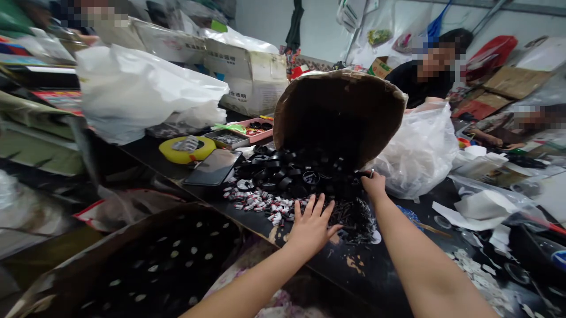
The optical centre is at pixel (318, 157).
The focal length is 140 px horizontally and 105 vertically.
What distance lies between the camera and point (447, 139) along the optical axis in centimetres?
52.5

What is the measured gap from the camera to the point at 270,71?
2.148 ft

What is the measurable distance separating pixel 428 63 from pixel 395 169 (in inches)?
39.14

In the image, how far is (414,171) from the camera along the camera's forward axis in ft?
1.494

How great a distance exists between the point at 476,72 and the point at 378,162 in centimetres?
246.7

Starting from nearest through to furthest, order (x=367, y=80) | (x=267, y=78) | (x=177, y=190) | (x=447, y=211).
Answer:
(x=367, y=80) < (x=447, y=211) < (x=177, y=190) < (x=267, y=78)

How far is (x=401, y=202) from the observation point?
50.1cm

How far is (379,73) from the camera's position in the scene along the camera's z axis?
2125 mm

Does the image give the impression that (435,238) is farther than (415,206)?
No

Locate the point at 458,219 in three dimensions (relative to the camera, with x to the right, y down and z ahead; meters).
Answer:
(0.468, 0.275, 0.476)

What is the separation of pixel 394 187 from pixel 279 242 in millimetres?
391

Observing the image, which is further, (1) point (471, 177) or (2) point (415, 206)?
(1) point (471, 177)

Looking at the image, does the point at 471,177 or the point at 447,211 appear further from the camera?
the point at 471,177

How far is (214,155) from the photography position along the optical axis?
657mm

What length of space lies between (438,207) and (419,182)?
193 mm

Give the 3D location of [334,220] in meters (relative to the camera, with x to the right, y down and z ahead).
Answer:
(0.040, 0.217, 0.370)

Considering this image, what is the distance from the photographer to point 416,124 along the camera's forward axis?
483 mm

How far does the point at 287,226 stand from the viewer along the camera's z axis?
339mm

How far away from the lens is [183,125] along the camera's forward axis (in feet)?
1.726

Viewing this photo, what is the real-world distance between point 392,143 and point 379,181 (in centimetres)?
21.8

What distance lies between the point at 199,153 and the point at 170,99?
21.1cm

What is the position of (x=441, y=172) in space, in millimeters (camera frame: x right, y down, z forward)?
(389, 59, 452)

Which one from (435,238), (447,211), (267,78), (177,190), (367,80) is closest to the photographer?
(367,80)
